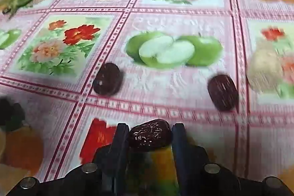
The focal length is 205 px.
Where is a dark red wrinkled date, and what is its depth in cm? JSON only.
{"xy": [149, 134], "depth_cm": 12.2}
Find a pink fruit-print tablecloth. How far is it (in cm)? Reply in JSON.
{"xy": [183, 88], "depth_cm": 15.2}
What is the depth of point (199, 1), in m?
0.220
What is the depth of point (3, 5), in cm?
32.1
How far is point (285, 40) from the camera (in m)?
0.158
